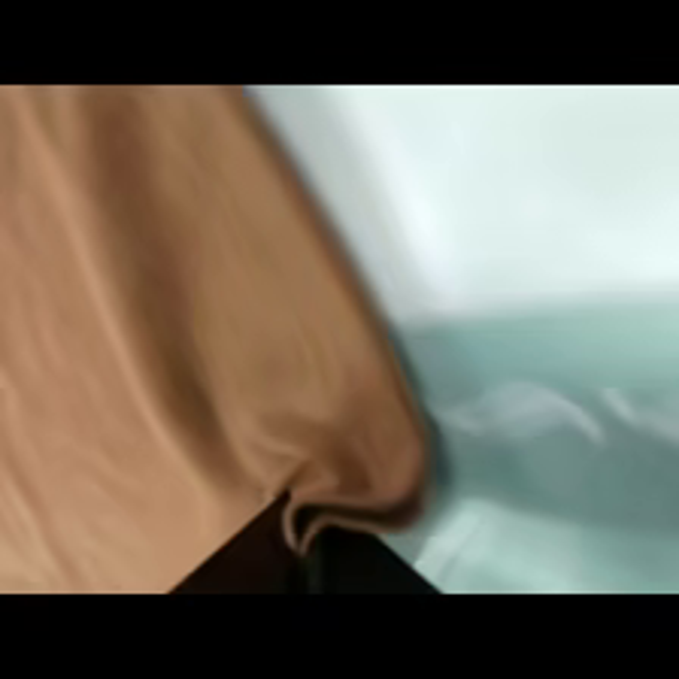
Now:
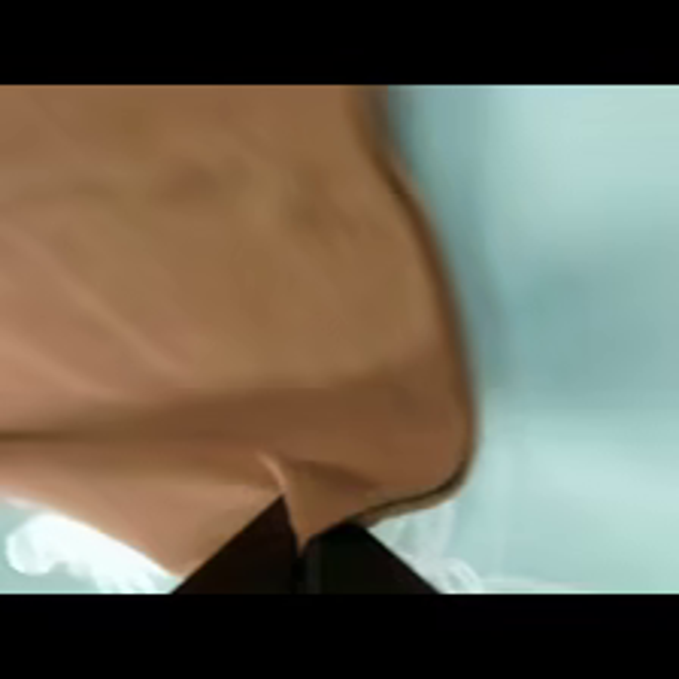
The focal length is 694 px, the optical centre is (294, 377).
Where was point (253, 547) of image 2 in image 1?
on the gripper
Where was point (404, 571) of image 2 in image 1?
on the gripper
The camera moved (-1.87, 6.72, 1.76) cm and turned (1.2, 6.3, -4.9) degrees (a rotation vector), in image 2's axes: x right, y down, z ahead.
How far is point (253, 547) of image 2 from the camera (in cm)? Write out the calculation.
Same point in image 1: it moves with the camera, so can't triangulate
Estimated depth ≈ 15.3 cm
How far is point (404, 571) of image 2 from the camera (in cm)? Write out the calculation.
Same point in image 1: it moves with the camera, so can't triangulate
Estimated depth ≈ 14.2 cm
